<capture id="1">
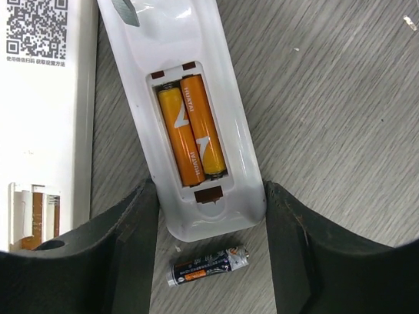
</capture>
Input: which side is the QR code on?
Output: left
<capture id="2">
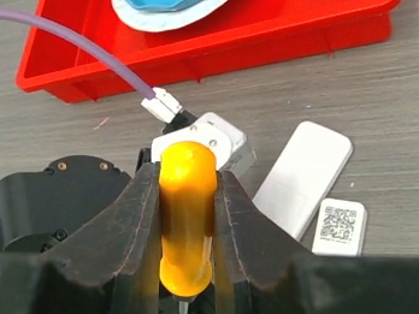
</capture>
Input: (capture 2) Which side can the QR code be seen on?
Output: right
